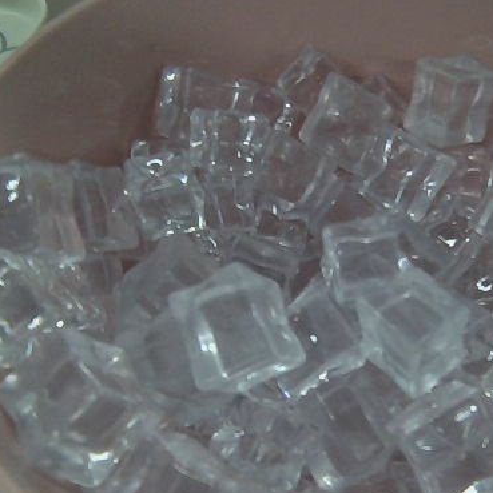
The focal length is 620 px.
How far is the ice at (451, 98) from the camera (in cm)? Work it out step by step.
Real size ≈ 3.0 cm
Edge pixels: (441, 147), (460, 56)
Apparent size = √((460 - 441)² + (147 - 56)²) = 93 px
Distance from the camera = focal length · real size / apparent size = 620 · 3.0 / 93 = 20.0 cm
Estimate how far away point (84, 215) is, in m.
0.158
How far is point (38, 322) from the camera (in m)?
0.130
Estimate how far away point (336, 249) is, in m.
0.172
